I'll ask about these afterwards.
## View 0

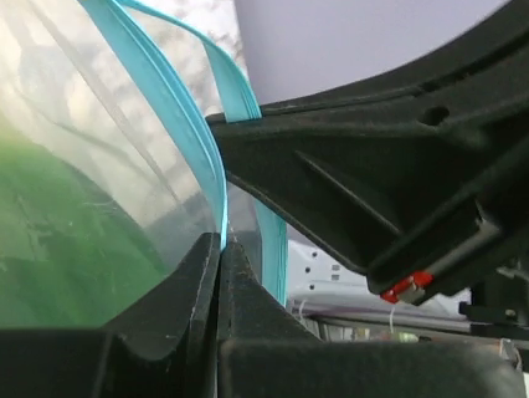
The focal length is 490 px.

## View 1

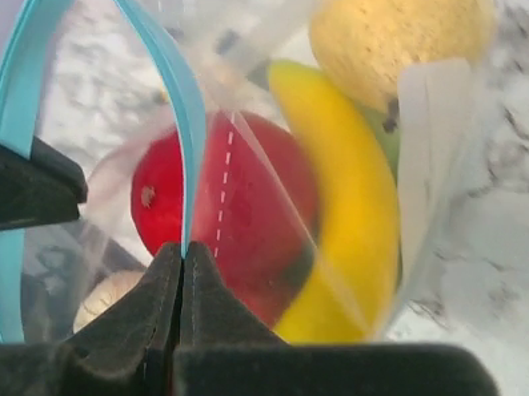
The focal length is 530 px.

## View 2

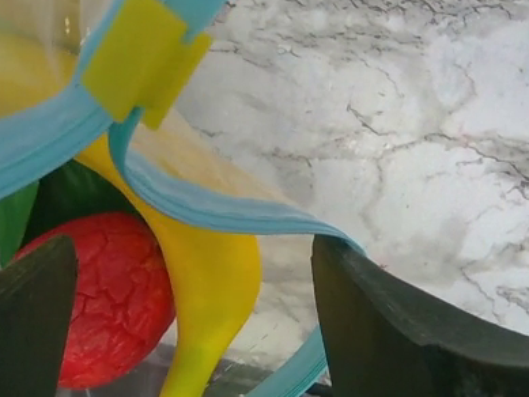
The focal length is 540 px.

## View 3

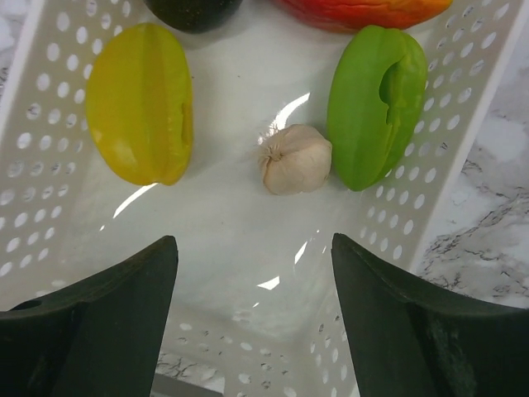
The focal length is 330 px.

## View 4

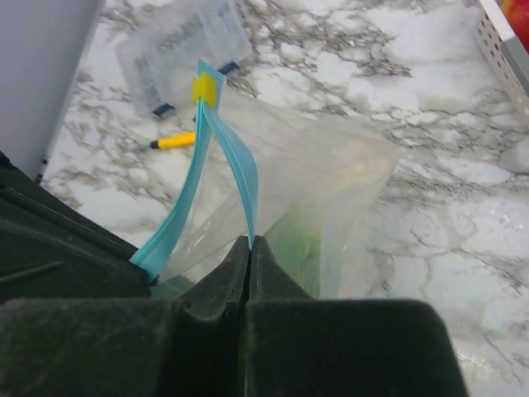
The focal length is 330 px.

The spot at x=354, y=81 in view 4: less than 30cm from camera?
No
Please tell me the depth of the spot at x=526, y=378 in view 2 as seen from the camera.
4.9cm
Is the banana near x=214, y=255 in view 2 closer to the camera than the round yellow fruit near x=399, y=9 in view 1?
Yes
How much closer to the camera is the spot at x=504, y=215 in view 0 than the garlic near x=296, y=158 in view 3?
2.9cm
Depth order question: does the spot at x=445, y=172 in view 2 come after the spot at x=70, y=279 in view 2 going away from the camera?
Yes
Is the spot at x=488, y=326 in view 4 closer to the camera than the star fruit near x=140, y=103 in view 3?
No
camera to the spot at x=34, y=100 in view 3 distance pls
15.3cm
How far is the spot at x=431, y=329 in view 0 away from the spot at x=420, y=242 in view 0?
36.6cm
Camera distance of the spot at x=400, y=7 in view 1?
22.8cm
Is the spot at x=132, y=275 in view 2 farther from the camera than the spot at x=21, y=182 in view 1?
Yes
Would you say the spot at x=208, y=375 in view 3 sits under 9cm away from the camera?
No
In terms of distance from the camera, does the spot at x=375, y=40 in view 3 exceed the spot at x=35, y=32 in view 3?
Yes
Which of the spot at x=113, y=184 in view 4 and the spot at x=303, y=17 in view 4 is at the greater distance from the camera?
The spot at x=113, y=184 in view 4
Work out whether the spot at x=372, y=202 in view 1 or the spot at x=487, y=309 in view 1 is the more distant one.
The spot at x=487, y=309 in view 1
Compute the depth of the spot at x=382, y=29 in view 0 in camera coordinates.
70.9cm
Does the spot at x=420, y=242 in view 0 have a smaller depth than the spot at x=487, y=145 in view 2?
Yes
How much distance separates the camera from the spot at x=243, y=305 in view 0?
9.1cm
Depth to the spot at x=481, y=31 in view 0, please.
16.6cm
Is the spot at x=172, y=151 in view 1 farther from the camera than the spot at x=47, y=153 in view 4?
No
